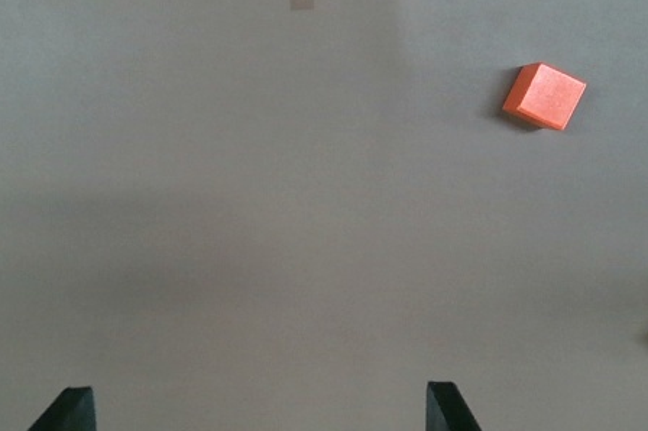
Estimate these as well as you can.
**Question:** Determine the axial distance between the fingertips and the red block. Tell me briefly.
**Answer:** 36.6 centimeters from the fingertips.

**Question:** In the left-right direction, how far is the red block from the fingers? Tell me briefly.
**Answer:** Estimate: 23.7 centimeters right.

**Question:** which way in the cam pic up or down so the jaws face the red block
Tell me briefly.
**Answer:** Up, in its own frame.

